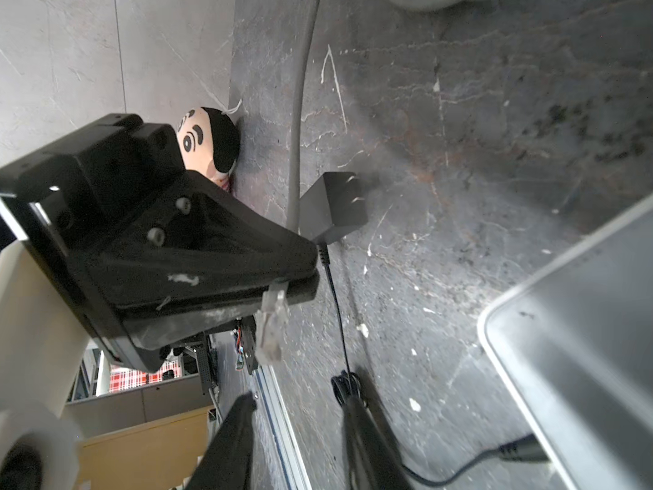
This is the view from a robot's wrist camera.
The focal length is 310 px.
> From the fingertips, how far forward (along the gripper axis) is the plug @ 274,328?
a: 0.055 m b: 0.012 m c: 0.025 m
c: 0.025 m
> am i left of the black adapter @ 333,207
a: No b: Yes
b: Yes
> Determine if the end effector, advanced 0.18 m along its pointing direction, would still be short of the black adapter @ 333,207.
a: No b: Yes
a: No
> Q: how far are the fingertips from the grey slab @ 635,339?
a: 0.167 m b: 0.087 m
b: 0.087 m
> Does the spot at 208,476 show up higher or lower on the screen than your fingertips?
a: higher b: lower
b: lower
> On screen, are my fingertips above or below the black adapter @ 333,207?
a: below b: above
a: below
